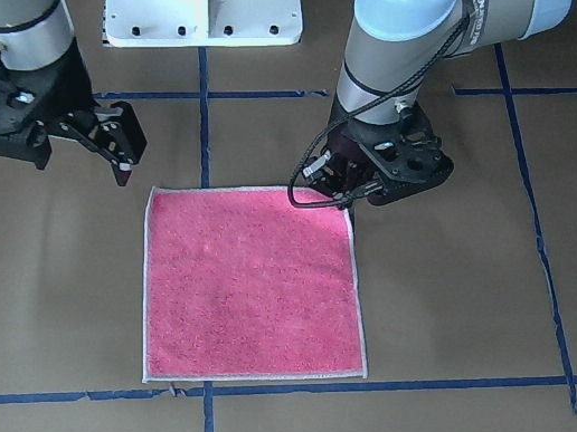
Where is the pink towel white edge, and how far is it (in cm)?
(243, 284), 88.5 cm
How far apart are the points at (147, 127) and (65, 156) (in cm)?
10.8
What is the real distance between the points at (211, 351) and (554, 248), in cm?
43.0
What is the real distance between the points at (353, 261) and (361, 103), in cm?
24.6
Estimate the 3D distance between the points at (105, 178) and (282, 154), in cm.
22.0
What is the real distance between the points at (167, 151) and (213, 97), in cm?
10.1
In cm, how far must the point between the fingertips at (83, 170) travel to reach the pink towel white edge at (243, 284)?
21.8
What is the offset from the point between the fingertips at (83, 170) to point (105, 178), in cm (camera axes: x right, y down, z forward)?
-0.4, -1.4, 13.7
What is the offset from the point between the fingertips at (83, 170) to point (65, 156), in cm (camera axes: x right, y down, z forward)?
-5.7, -4.2, 15.1
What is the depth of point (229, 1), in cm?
104.0
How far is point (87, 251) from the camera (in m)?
0.891
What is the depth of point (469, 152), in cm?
97.9
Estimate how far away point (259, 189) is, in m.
0.929
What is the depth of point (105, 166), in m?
0.949
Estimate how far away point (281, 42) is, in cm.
102.8
